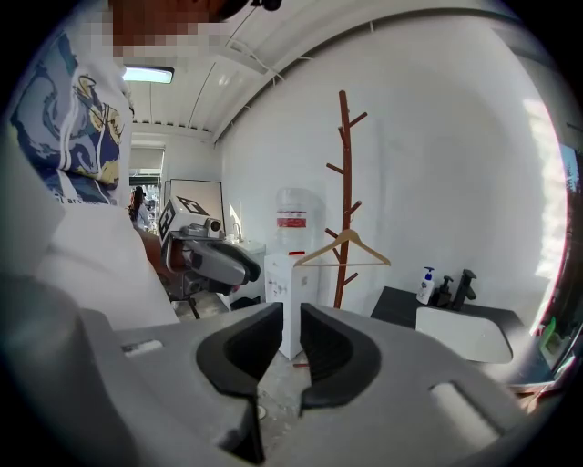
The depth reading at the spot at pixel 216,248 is 19cm.
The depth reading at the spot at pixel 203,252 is 15cm.
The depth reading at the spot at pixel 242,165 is 163cm.
